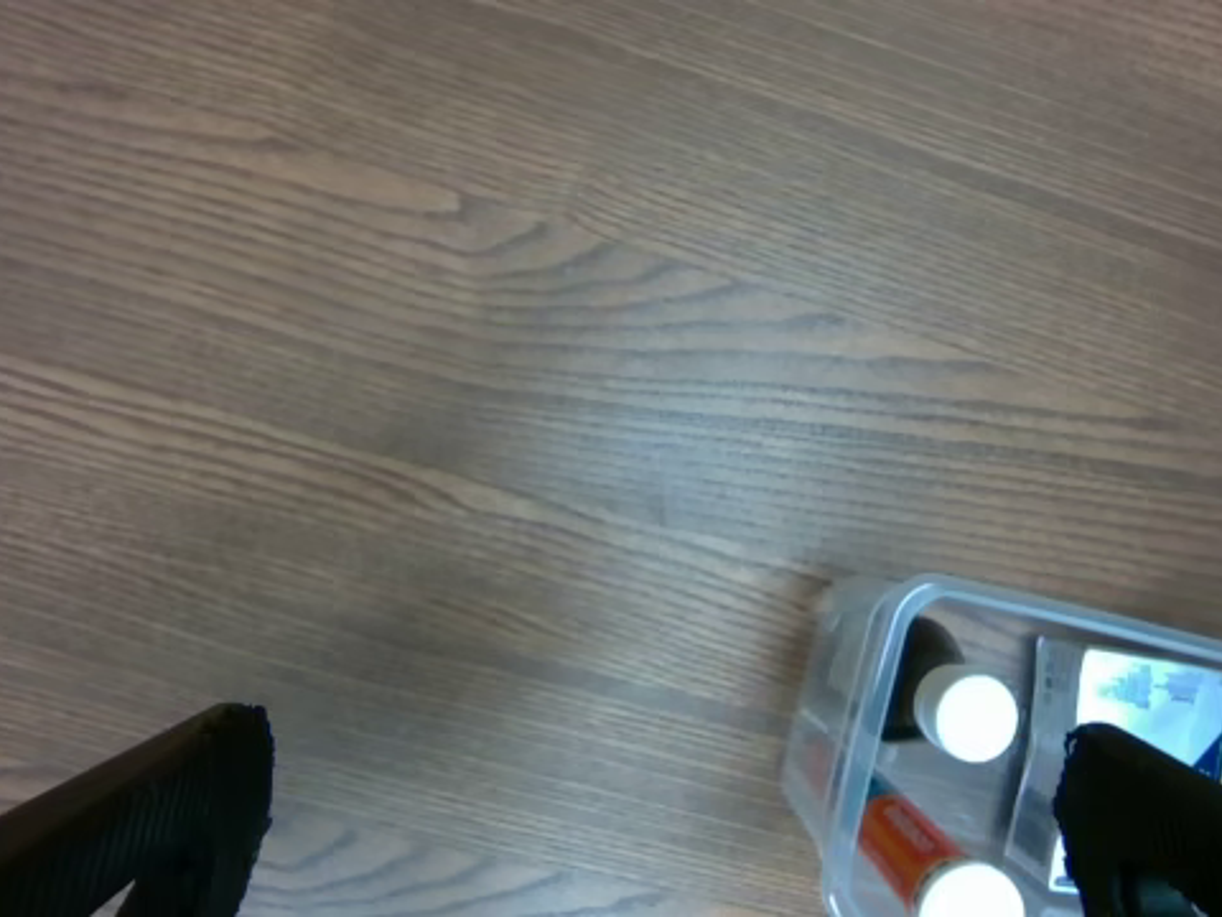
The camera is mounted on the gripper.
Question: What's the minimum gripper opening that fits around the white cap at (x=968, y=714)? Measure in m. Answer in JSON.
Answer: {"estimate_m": 0.035}

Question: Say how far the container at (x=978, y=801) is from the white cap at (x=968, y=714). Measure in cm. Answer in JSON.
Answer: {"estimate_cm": 15.7}

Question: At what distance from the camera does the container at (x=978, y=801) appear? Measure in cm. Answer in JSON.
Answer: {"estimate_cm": 40.4}

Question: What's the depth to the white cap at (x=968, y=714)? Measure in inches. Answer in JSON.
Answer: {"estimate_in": 11.0}

